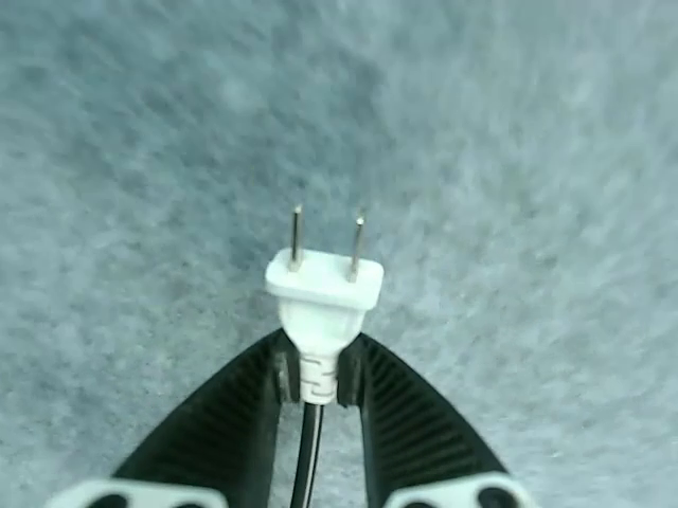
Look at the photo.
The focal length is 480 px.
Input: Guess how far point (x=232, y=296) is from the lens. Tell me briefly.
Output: 14.4 centimetres from the camera.
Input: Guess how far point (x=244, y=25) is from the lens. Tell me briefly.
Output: 11.8 centimetres from the camera.
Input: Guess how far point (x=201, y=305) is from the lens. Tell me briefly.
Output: 14.5 centimetres from the camera.
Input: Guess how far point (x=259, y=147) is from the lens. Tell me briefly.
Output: 12.8 centimetres from the camera.
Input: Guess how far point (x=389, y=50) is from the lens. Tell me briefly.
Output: 12.0 centimetres from the camera.
